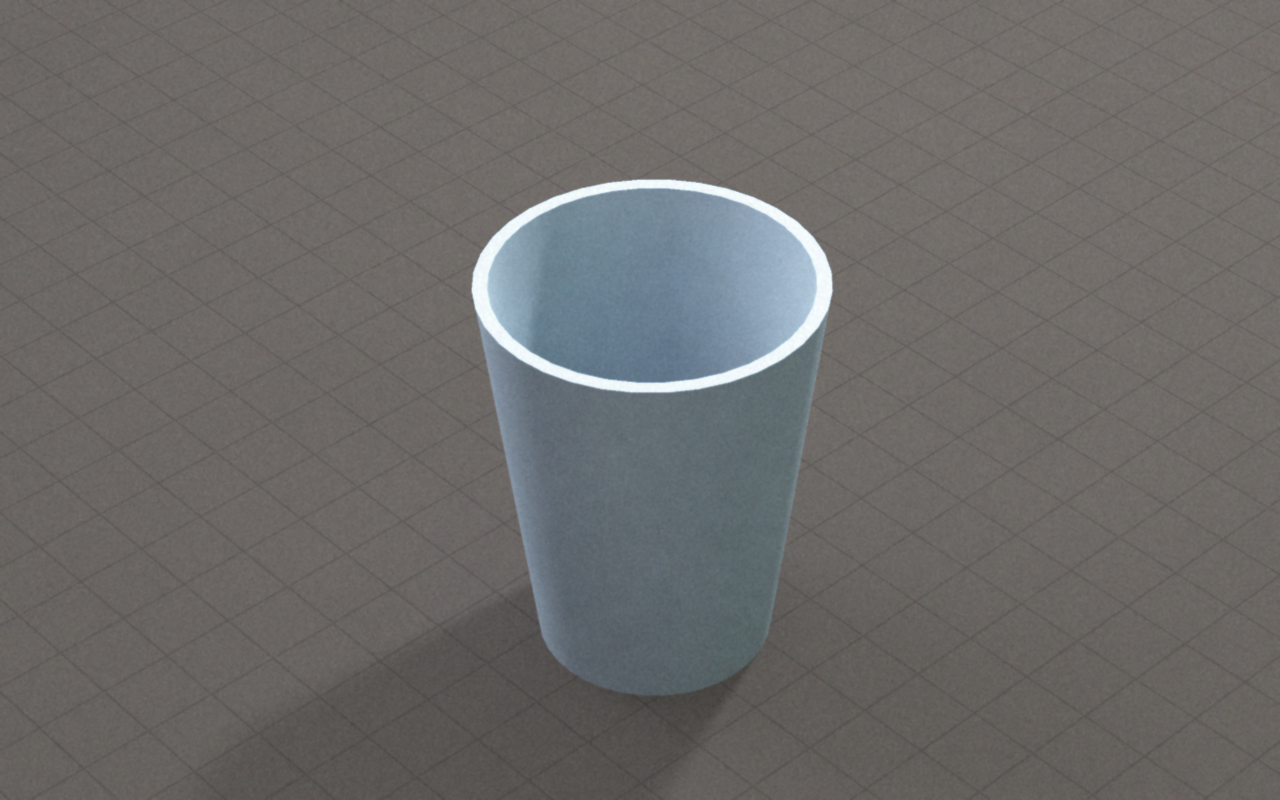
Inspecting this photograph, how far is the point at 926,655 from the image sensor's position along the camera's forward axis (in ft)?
2.219

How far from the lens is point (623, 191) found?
2.154ft

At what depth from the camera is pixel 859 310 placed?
2.545 ft

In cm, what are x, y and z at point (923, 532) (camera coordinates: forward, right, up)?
(70.9, 6.5, -3.0)

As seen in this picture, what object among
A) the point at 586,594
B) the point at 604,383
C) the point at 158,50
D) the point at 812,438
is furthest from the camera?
the point at 158,50

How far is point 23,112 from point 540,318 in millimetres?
250

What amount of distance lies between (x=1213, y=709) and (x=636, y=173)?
0.240 m

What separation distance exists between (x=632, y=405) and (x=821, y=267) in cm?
5.6

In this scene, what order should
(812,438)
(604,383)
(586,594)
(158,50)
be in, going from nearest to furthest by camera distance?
(604,383)
(586,594)
(812,438)
(158,50)

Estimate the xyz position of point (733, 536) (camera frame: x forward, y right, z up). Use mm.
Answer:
(638, 19, -28)

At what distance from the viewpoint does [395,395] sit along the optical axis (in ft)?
2.462

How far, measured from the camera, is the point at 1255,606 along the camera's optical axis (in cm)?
68.8

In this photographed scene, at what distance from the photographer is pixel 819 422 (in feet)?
2.430

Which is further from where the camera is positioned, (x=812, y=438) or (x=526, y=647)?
(x=812, y=438)

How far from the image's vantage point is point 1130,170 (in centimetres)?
82.4

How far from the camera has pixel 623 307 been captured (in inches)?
26.42

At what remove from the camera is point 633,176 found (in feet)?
2.702

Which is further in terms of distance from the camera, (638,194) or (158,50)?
(158,50)

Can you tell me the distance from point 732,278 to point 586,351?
3.7cm

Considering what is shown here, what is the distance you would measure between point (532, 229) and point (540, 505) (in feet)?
0.192

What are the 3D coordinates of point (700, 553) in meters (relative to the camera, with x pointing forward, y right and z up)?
(0.637, 0.012, -0.032)

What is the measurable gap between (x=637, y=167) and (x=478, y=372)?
97mm
